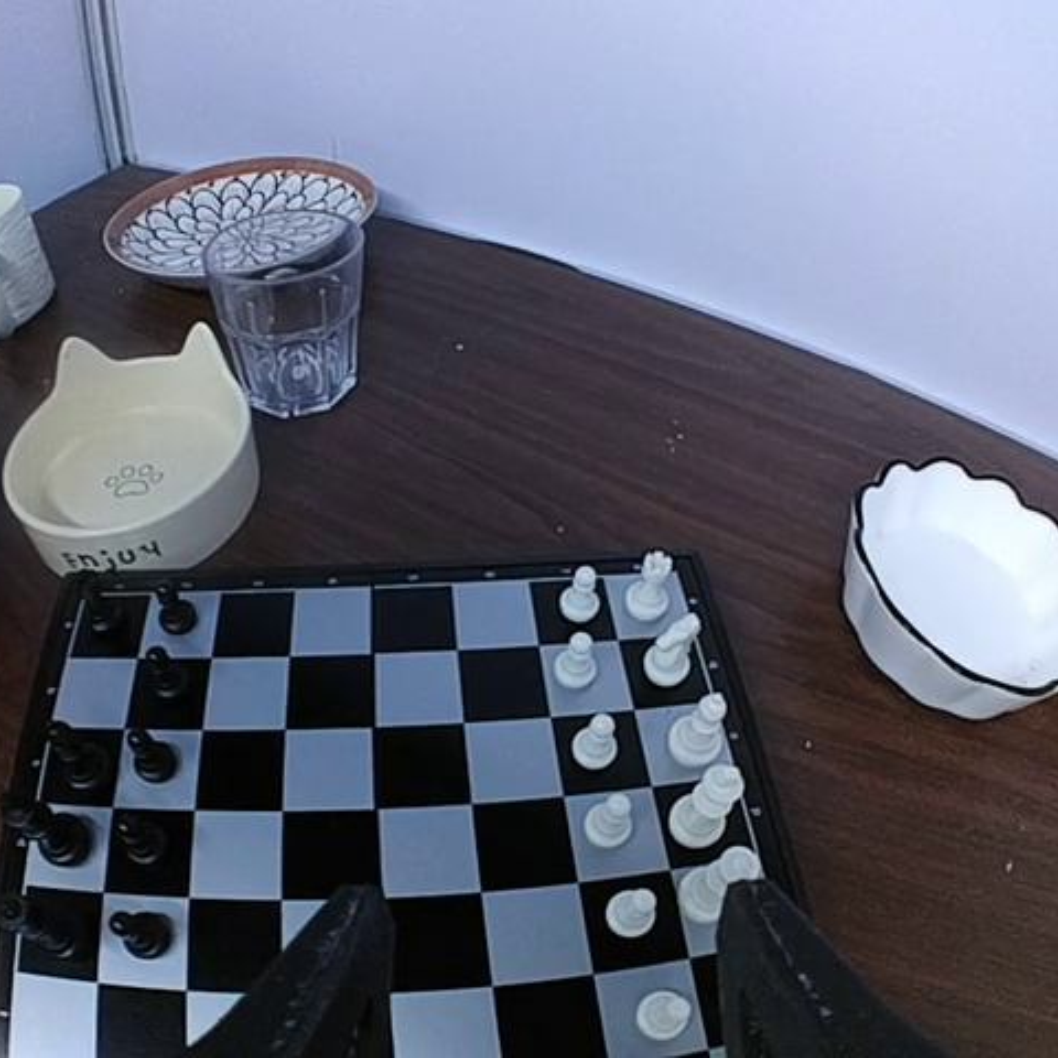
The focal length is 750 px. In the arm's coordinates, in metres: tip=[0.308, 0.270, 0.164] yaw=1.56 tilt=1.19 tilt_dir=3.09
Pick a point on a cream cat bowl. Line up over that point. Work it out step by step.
Cream cat bowl: at (133, 468)
Spot straight below the gripper: (519, 1024)
Error right in the image ≈ -0.199 m
Error up in the image ≈ 0.232 m
Image right, in the arm's axes = (cos(yaw), sin(yaw)) = (cos(1.56), sin(1.56)) = (0.011, 1.000)
Image up, in the arm's axes = (-sin(yaw), cos(yaw)) = (-1.000, 0.011)
Move = error right * image right + error up * image up = -0.199 * (0.011, 1.000) + 0.232 * (-1.000, 0.011) = (-0.234, -0.196) m
New position = tip + move = (0.308, 0.270) + (-0.234, -0.196) = (0.074, 0.074) m
Length of the move = sqrt((-0.234)^2 + (-0.196)^2) = 0.305 m
Lined up before the move (within 0.02 m)? 0.305 >= 0.02, so no
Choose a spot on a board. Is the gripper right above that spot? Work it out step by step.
Board: at (373, 726)
Spot straight below the gripper: (519, 1024)
Error right in the image ≈ -0.053 m
Error up in the image ≈ 0.101 m
Image right, in the arm's axes = (cos(yaw), sin(yaw)) = (cos(1.56), sin(1.56)) = (0.011, 1.000)
Image up, in the arm's axes = (-sin(yaw), cos(yaw)) = (-1.000, 0.011)
Move = error right * image right + error up * image up = -0.053 * (0.011, 1.000) + 0.101 * (-1.000, 0.011) = (-0.102, -0.052) m
New position = tip + move = (0.308, 0.270) + (-0.102, -0.052) = (0.206, 0.218) m
Length of the move = sqrt((-0.102)^2 + (-0.052)^2) = 0.114 m
Lined up (within 0.02 m)? 0.114 >= 0.02, so no
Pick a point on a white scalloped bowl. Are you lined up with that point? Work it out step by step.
White scalloped bowl: at (966, 596)
Spot straight below the gripper: (519, 1024)
Error right in the image ≈ 0.226 m
Error up in the image ≈ 0.183 m
Image right, in the arm's axes = (cos(yaw), sin(yaw)) = (cos(1.56), sin(1.56)) = (0.011, 1.000)
Image up, in the arm's axes = (-sin(yaw), cos(yaw)) = (-1.000, 0.011)
Move = error right * image right + error up * image up = 0.226 * (0.011, 1.000) + 0.183 * (-1.000, 0.011) = (-0.181, 0.228) m
New position = tip + move = (0.308, 0.270) + (-0.181, 0.228) = (0.127, 0.498) m
Length of the move = sqrt((-0.181)^2 + 0.228^2) = 0.291 m
Lined up (within 0.02 m)? 0.291 >= 0.02, so no
